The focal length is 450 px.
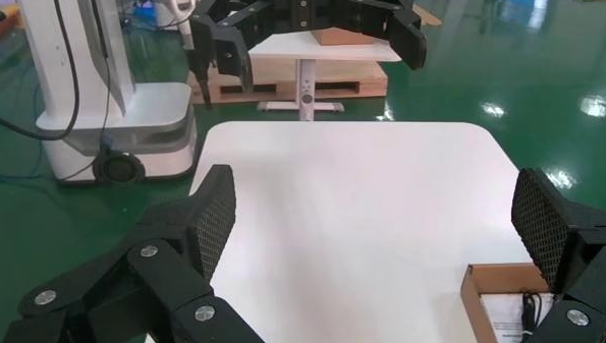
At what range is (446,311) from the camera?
1.760 ft

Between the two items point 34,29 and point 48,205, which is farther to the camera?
point 48,205

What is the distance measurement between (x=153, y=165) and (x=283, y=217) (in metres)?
1.425

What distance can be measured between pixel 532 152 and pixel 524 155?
54 millimetres

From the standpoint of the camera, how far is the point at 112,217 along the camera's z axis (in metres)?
1.908

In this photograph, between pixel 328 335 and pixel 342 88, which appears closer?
pixel 328 335

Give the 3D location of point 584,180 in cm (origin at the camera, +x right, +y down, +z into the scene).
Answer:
(137.2, 4.7, 203.2)

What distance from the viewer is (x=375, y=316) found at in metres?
0.544

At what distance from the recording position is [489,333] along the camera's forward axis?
472 millimetres

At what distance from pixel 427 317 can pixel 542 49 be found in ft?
11.411

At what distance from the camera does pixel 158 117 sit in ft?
6.201

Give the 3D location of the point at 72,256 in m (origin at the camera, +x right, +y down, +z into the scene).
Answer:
(-0.842, 0.314, 1.741)

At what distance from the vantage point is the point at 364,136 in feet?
2.843

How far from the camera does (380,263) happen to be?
61.1 cm

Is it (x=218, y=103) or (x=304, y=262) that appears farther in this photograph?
(x=218, y=103)

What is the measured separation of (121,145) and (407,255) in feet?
5.170

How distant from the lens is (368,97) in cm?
278.4

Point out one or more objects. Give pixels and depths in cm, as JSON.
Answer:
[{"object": "box", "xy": [498, 279], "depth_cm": 53.6}]
